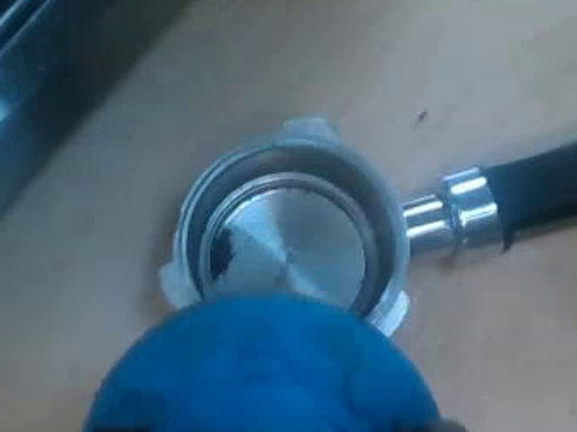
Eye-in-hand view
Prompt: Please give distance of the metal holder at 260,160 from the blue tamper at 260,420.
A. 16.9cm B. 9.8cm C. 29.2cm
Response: A

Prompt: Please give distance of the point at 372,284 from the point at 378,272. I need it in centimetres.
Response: 0.3cm

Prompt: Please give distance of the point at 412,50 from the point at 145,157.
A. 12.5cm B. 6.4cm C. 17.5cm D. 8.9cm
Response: D

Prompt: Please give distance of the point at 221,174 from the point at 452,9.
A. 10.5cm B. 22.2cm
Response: A

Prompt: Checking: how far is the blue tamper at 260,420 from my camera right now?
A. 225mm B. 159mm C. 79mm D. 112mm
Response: D

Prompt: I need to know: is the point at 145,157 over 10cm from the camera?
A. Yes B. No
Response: A

